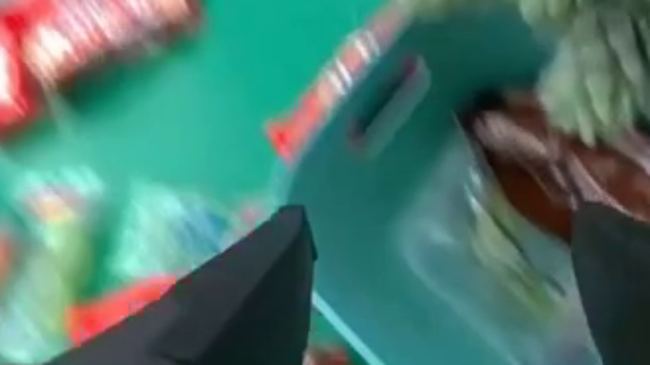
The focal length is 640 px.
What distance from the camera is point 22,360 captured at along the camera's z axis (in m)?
0.271

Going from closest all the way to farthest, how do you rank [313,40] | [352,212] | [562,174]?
[562,174] → [352,212] → [313,40]

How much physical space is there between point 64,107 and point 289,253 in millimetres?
261

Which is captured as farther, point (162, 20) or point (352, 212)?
point (162, 20)

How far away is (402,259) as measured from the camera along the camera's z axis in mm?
211

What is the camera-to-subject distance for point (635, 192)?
0.538ft

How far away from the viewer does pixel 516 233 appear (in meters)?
0.195

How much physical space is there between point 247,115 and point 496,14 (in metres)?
0.118

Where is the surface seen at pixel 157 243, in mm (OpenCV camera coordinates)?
(-65, 24, 262)

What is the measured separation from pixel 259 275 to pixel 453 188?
0.144 meters

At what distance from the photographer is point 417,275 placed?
0.208m

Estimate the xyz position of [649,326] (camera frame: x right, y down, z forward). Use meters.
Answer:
(0.041, 0.018, 0.079)

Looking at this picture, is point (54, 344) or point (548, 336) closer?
point (548, 336)

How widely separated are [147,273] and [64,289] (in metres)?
0.039

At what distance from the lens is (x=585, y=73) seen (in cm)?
12.2

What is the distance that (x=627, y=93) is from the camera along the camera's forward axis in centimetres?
12.1

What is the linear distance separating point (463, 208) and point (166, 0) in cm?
16.8

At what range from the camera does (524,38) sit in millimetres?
188

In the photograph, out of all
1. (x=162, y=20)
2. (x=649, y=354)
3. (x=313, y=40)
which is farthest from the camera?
(x=162, y=20)

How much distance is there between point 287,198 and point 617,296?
0.104m

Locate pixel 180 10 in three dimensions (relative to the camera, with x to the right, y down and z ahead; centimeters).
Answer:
(-6.4, -7.7, 28.9)

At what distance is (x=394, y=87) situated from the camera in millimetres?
187
